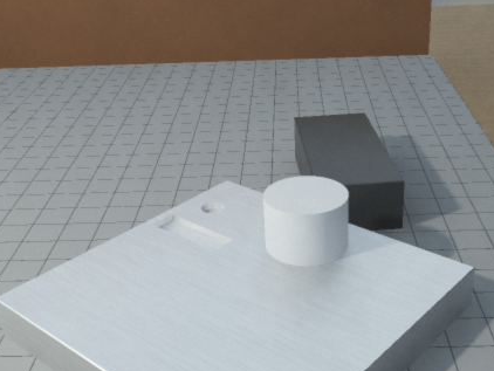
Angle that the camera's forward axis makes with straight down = 64°
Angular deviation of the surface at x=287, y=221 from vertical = 0°
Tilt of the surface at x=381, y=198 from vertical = 0°
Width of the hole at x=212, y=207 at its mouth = 1.3 centimetres
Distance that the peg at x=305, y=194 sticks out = 2.8 centimetres
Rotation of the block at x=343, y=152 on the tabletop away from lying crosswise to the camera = 87°
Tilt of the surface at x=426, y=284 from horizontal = 0°
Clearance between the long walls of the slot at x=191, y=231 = 1.4 centimetres
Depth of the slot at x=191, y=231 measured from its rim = 0.4 centimetres
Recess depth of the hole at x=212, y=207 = 0.4 centimetres
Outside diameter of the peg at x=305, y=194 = 4.1 centimetres
